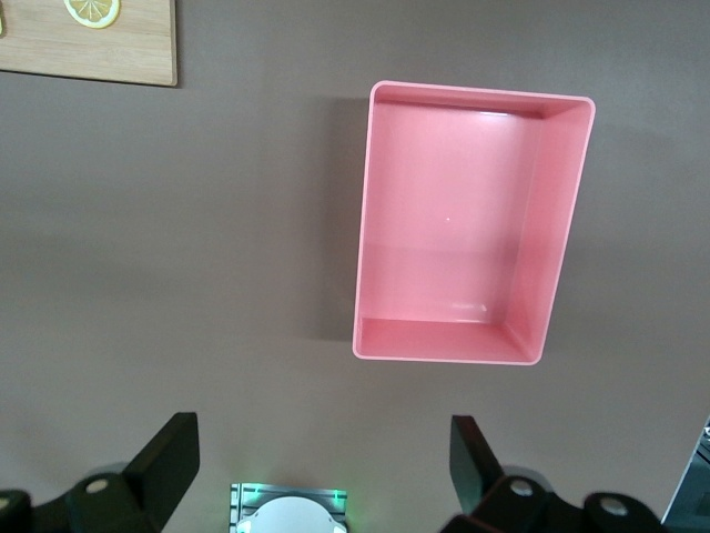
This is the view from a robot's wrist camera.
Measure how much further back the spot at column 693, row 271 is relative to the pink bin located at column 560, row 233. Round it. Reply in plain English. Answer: From the viewpoint, the spot at column 693, row 271 is farther than the pink bin located at column 560, row 233 by approximately 12 cm.
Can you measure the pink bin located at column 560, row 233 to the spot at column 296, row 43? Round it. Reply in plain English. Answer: The spot at column 296, row 43 lies at a distance from the pink bin located at column 560, row 233 of about 39 cm.
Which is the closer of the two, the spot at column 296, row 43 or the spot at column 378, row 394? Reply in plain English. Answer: Between the spot at column 296, row 43 and the spot at column 378, row 394, the one that comes first in depth is the spot at column 296, row 43.
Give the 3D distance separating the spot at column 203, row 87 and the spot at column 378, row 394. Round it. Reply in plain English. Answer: The Euclidean distance from the spot at column 203, row 87 to the spot at column 378, row 394 measures 49 cm.
